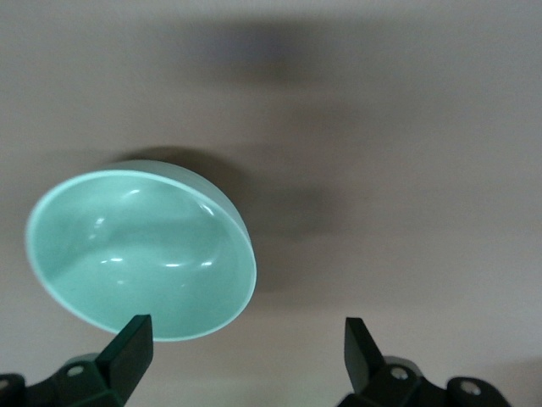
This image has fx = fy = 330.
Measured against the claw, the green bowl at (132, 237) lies left.
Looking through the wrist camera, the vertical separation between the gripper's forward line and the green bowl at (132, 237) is 2.6 cm up.
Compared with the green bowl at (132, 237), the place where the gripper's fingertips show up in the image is lower.
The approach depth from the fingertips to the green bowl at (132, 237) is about 8.3 cm.
